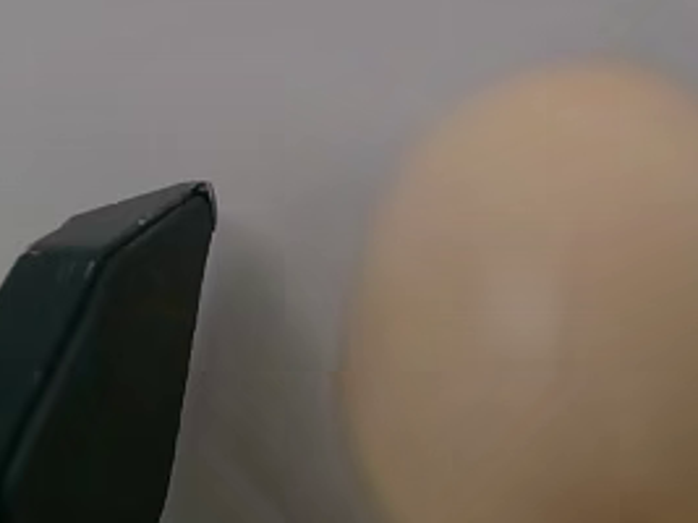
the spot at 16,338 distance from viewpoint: 7cm.
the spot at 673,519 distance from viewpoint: 7cm.
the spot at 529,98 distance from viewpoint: 8cm.
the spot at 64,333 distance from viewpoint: 7cm.
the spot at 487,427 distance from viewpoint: 7cm.
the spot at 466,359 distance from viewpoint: 7cm.
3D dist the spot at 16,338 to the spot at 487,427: 3cm.
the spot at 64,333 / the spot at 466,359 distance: 3cm.
